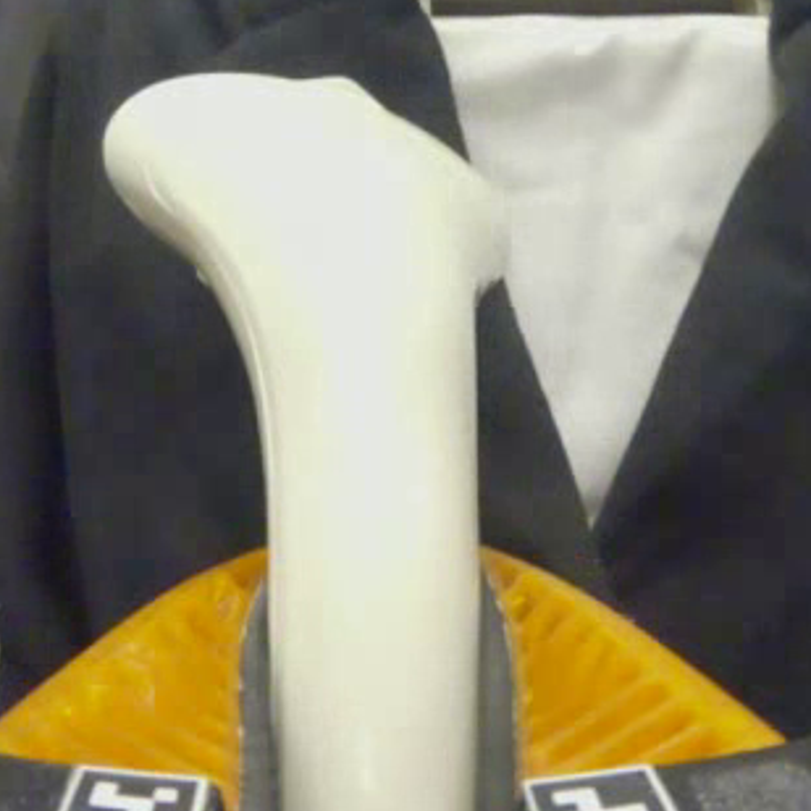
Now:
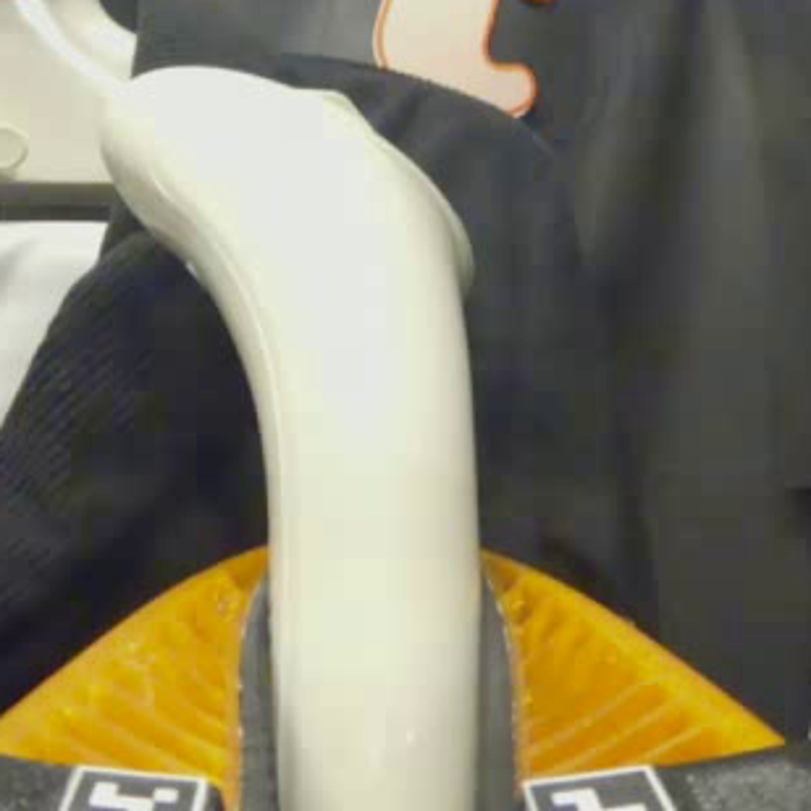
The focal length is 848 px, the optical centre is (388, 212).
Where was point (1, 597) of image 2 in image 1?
[750, 334]
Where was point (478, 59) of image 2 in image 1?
out of view
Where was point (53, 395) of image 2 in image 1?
[796, 149]
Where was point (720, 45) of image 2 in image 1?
out of view
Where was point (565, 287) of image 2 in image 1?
out of view
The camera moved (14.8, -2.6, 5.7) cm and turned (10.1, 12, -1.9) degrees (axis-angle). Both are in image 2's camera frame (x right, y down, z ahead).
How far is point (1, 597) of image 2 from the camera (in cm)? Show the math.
Match in image 1: (750, 334)
Lens distortion: too large to triangulate
Depth ≈ 17.1 cm
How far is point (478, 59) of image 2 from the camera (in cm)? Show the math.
Match in image 1: out of view, so can't triangulate
Depth ≈ 74.2 cm
